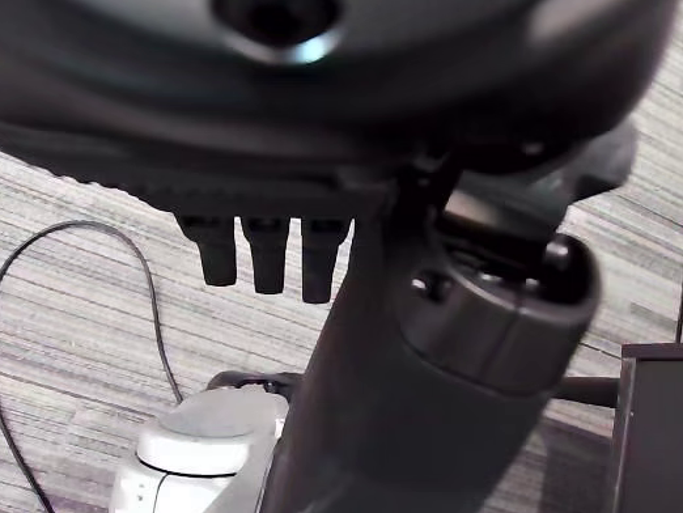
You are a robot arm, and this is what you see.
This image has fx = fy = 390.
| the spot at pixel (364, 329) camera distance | 6.7 centimeters |
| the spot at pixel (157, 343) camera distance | 52.4 centimeters |
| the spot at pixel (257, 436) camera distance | 27.0 centimeters |
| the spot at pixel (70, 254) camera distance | 51.7 centimeters |
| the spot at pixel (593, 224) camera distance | 82.5 centimeters |
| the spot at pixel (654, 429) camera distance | 38.5 centimeters |
